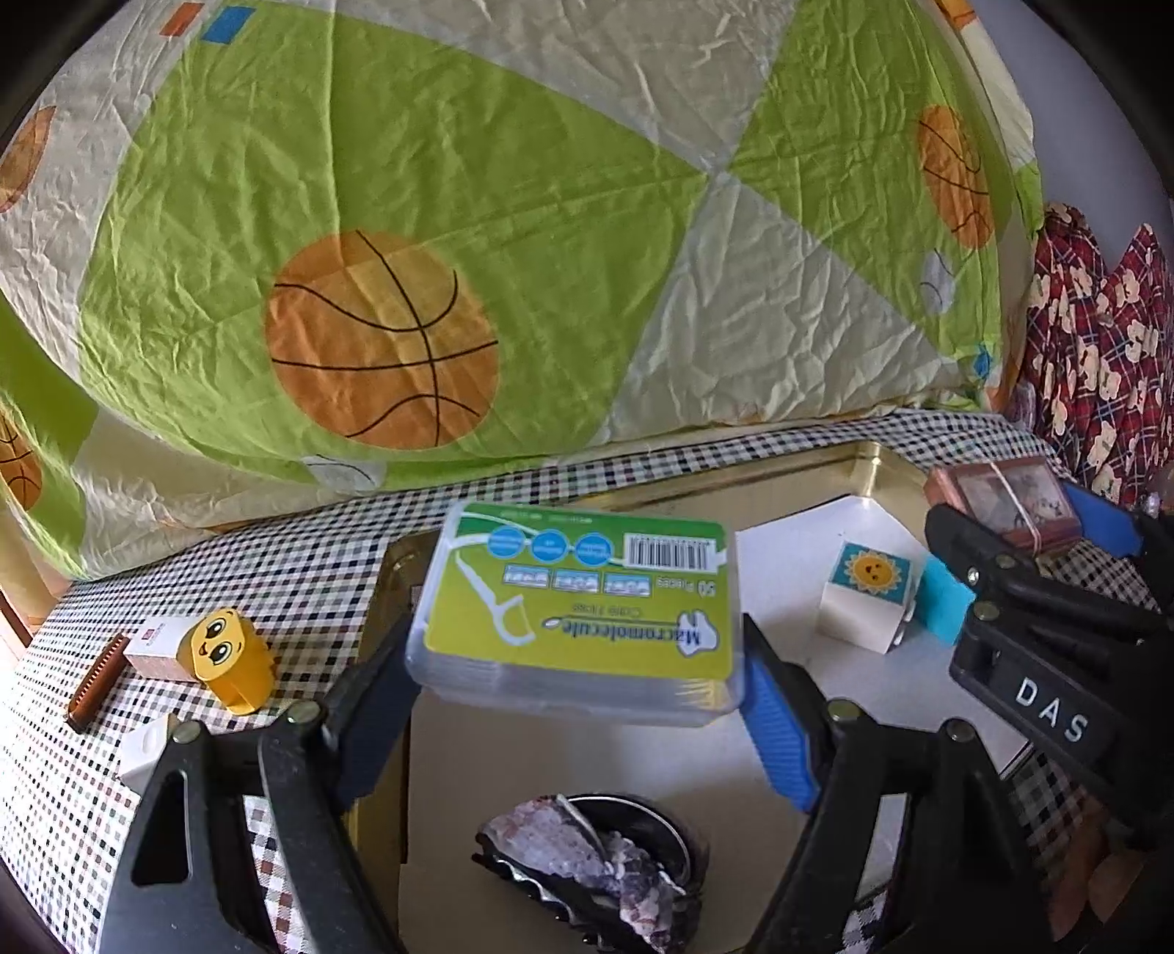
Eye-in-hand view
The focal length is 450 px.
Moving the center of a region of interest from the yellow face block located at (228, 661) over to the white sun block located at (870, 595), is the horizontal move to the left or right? right
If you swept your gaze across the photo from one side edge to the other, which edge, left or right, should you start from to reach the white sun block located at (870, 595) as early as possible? right
